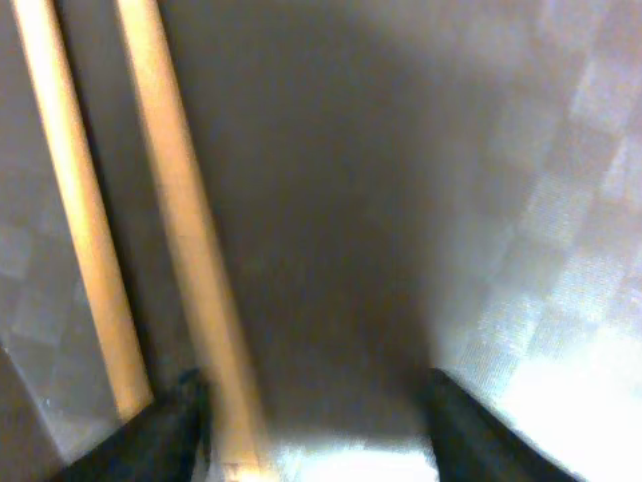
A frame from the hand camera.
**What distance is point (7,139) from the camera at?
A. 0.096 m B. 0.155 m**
A. 0.096 m

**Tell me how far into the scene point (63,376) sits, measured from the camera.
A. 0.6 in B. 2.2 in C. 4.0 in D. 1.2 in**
C. 4.0 in

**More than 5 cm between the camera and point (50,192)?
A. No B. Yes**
B. Yes

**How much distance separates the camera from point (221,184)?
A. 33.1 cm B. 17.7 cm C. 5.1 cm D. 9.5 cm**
D. 9.5 cm

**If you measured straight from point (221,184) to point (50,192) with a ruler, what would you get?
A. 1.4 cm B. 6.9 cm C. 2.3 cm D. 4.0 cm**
D. 4.0 cm

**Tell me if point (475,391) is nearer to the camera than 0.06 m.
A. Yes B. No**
B. No

